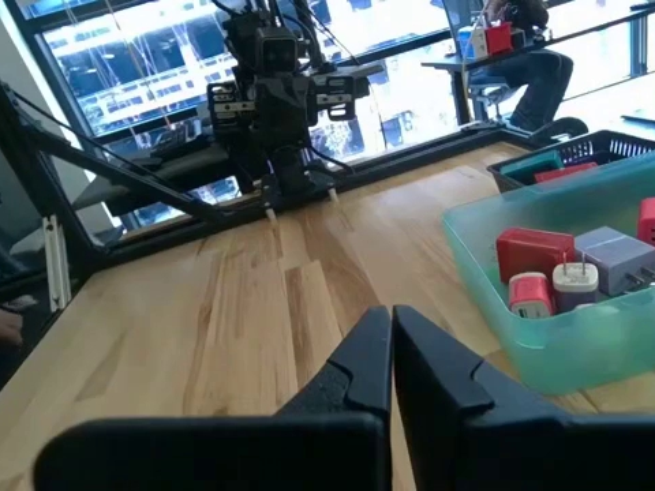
The spot at pixel (259, 179) lies at roughly 0.73 m from the camera.
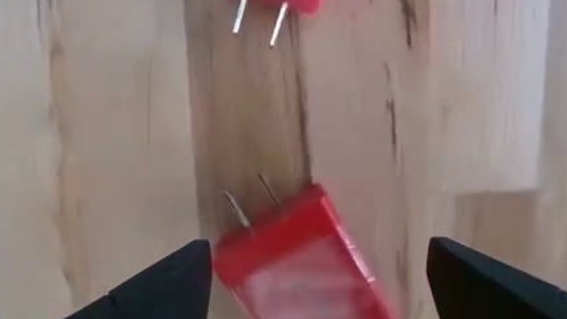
The spot at pixel (378, 89) lies at roughly 0.16 m from the camera.
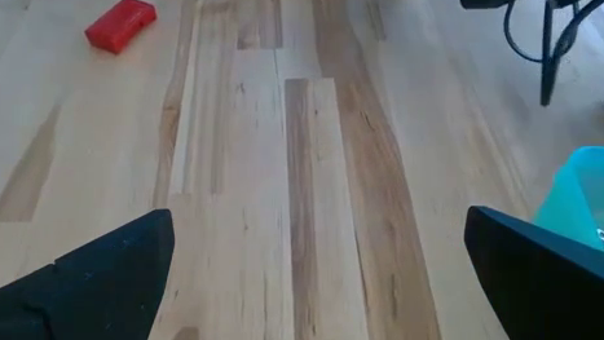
The spot at pixel (317, 173) lies at roughly 0.32 m from the camera.
